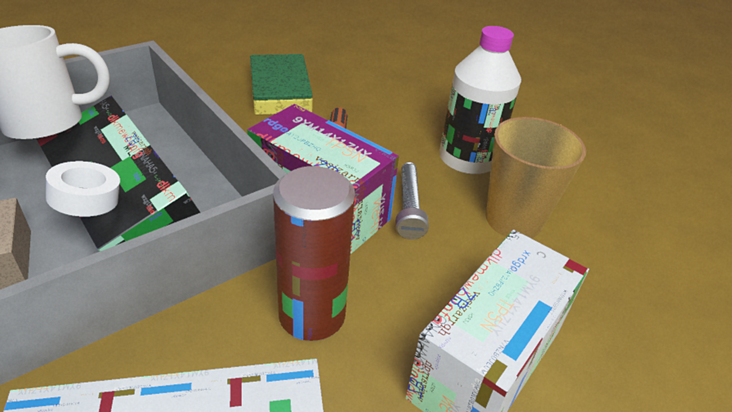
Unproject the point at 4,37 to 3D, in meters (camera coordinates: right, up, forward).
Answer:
(-0.328, 0.153, 0.513)

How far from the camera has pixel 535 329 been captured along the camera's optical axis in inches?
14.27

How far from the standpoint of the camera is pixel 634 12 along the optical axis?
1.011 meters

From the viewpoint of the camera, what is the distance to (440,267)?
0.504 meters

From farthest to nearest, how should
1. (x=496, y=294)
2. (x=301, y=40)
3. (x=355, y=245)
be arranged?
1. (x=301, y=40)
2. (x=355, y=245)
3. (x=496, y=294)

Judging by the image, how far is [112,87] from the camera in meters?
0.623

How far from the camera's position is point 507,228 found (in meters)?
0.532

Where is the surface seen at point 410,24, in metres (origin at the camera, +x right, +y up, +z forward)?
(0.071, 0.288, 0.899)

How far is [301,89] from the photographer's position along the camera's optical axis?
67.0cm

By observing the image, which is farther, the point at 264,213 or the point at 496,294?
the point at 264,213

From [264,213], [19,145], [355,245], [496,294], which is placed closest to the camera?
[496,294]

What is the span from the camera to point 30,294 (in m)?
0.363

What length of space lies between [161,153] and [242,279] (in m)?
0.201

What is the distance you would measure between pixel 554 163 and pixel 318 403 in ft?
1.018

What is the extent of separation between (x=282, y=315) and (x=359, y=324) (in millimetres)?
64

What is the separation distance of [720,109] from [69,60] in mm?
806

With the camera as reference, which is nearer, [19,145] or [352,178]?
[352,178]

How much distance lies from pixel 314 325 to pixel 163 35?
57.0cm

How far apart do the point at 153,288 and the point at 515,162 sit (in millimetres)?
308

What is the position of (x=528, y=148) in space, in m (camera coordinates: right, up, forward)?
(0.157, 0.055, 0.543)

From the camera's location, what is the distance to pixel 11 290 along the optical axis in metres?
0.358

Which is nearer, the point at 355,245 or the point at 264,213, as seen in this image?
the point at 264,213

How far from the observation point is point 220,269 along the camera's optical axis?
46.1cm
